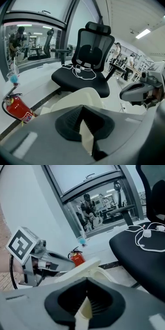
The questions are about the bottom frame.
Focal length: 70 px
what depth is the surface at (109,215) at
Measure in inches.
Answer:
around 16.4 in
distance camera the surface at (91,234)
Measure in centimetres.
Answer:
around 94.3 cm
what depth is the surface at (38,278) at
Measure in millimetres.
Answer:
around 166 mm
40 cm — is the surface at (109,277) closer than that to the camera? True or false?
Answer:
true
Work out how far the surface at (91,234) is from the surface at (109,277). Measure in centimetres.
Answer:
around 74.4 cm
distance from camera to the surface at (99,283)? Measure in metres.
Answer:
around 0.082 m
